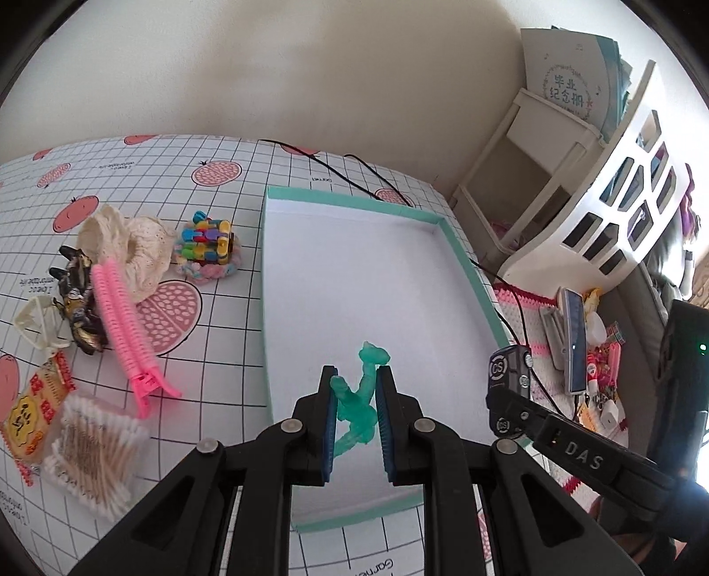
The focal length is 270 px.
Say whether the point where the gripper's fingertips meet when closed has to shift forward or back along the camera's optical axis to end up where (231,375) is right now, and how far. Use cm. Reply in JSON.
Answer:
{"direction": "forward", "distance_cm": 4.1}

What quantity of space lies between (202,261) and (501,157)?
58.8 cm

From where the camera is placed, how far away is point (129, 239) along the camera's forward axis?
164 millimetres

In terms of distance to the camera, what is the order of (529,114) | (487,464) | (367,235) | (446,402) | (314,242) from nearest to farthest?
(487,464) < (446,402) < (314,242) < (367,235) < (529,114)

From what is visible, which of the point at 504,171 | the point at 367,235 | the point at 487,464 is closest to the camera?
the point at 487,464

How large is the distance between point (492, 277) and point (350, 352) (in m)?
0.27

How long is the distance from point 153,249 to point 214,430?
0.510 ft

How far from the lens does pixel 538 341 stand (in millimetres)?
343

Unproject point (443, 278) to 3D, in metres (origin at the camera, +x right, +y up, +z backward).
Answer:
(0.107, 0.031, -0.307)

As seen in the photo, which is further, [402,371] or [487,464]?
[402,371]

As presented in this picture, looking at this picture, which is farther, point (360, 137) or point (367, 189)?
point (360, 137)

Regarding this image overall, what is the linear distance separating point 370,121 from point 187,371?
0.50 metres

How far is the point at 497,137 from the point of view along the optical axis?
42.3 cm

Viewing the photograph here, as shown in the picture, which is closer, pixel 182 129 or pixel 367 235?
pixel 367 235

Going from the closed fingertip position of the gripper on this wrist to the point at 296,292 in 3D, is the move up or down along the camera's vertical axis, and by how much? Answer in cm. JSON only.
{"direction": "up", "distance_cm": 4.5}

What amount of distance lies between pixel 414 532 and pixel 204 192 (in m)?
0.39

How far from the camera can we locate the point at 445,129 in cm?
44.0

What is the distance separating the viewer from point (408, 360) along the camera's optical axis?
22.7 centimetres

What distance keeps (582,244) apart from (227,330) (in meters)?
0.51

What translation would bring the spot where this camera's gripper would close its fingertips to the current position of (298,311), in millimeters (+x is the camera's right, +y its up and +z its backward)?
(-44, 29, -86)

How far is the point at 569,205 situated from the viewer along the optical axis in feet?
0.79

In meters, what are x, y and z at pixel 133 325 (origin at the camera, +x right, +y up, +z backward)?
(-0.136, -0.013, -0.128)

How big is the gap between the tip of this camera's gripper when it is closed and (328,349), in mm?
79

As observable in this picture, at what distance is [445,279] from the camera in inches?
12.12

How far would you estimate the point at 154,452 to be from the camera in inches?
4.72

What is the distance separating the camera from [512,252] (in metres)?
0.41

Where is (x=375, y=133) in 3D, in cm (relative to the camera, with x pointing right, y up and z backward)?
(4.3, 32.8, -44.8)
